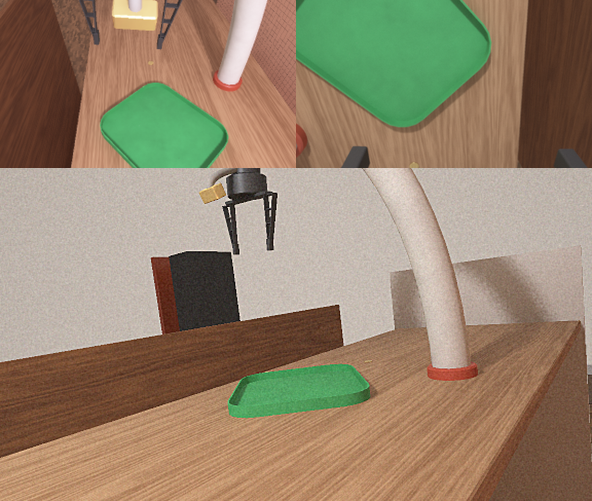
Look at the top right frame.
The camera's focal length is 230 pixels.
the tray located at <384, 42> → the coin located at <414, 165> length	10.9 inches.
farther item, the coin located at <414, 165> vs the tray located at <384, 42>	The coin.
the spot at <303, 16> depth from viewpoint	13.5 inches.
